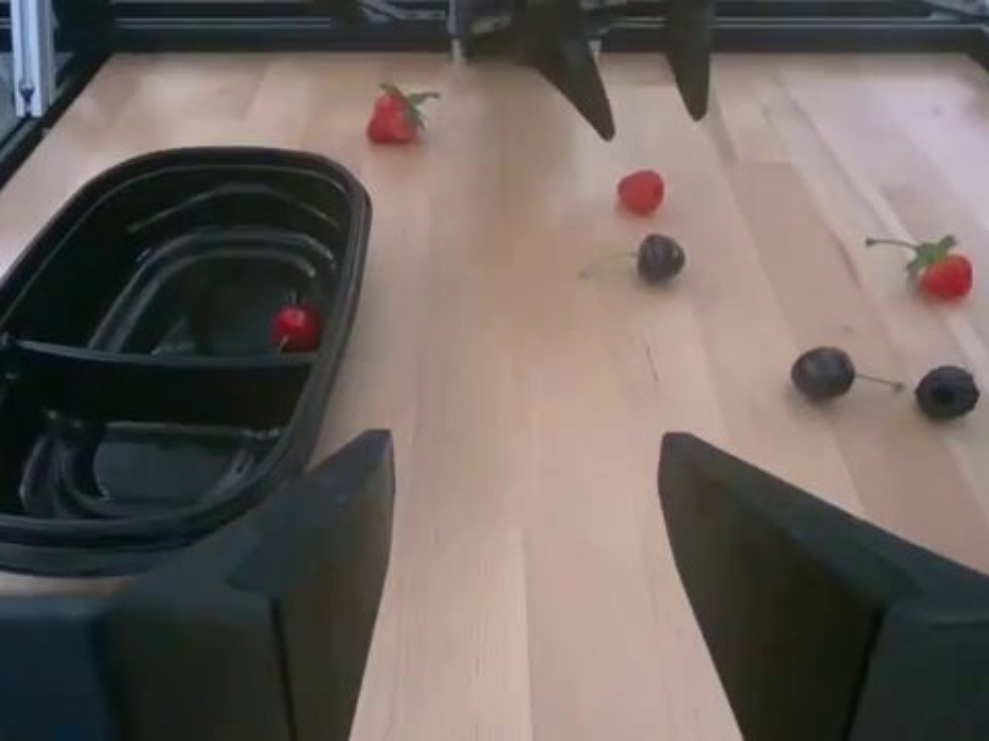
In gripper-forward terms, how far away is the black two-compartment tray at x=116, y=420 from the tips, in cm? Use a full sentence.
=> The gripper's remaining advance to be level with the black two-compartment tray at x=116, y=420 is 17.3 centimeters.
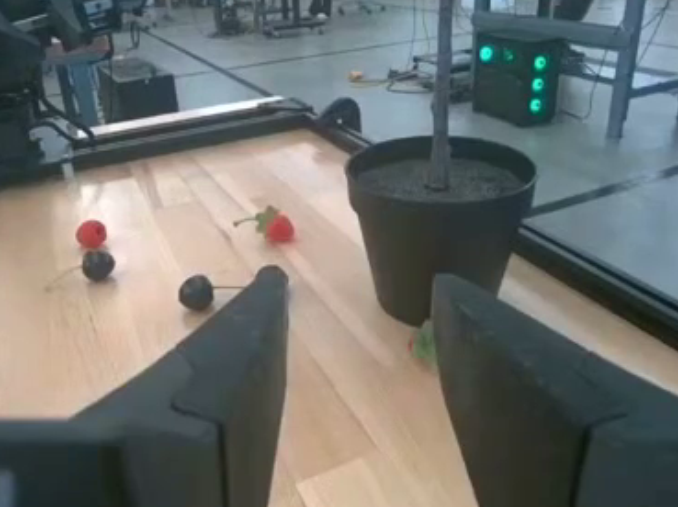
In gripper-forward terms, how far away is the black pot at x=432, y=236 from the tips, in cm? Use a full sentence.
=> The gripper's remaining advance to be level with the black pot at x=432, y=236 is 22.6 centimeters.
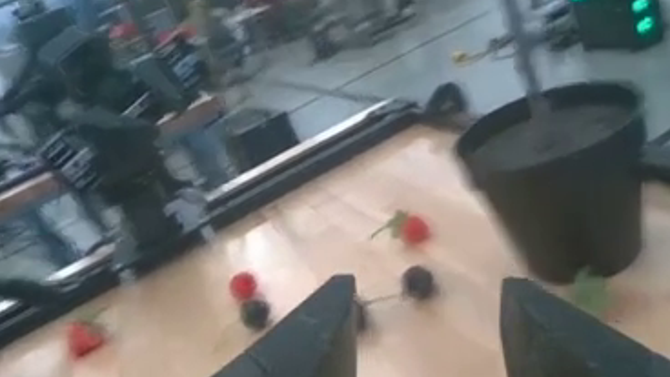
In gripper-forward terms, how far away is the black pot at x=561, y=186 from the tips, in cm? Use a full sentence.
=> The gripper's remaining advance to be level with the black pot at x=561, y=186 is 22.1 centimeters.
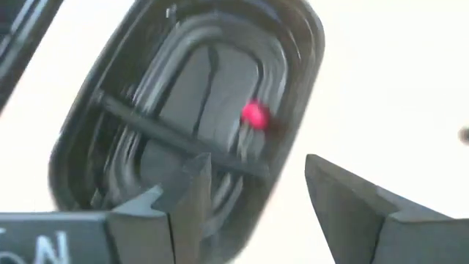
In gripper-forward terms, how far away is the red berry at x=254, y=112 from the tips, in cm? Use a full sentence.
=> The gripper's remaining advance to be level with the red berry at x=254, y=112 is 9.9 centimeters.
